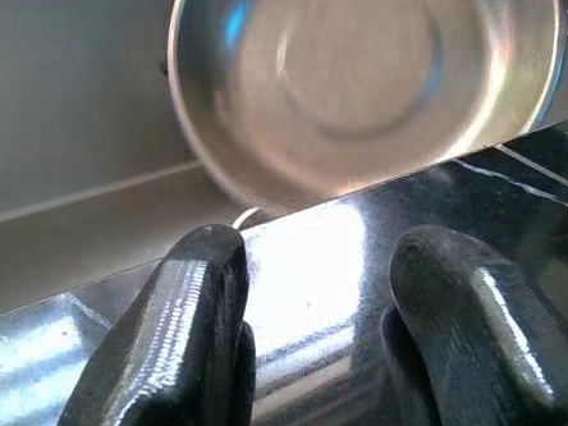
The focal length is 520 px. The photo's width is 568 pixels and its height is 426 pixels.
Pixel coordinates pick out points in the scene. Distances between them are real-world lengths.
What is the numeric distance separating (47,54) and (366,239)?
447mm

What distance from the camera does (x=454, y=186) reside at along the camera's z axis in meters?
0.149

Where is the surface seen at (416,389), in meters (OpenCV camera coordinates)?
(0.024, 0.032, 0.092)

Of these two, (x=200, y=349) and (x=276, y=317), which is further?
(x=276, y=317)

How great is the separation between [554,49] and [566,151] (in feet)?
0.339

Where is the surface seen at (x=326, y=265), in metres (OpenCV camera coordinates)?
(0.010, 0.012, 0.121)

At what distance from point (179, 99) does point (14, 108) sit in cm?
30.6

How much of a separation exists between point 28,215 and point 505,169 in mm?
517

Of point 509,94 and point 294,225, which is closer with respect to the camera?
point 294,225

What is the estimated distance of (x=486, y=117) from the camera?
10.15 inches

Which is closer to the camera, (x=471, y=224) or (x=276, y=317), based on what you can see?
(x=276, y=317)

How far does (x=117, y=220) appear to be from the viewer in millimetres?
539

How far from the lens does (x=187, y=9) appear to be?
26.2 cm

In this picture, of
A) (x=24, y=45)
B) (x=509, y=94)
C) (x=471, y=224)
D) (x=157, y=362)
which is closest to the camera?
(x=157, y=362)

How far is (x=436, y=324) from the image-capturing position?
0.266 feet

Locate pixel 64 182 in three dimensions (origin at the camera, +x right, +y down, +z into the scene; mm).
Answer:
(-234, -33, 549)

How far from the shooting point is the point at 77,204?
1.845 ft

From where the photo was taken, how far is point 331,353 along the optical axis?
100 mm

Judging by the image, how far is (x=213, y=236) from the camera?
90mm

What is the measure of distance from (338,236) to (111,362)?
7.8 cm

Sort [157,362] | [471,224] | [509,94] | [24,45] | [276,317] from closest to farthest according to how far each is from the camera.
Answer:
[157,362] < [276,317] < [471,224] < [509,94] < [24,45]

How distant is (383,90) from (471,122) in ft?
0.159

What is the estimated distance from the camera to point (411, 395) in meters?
0.090
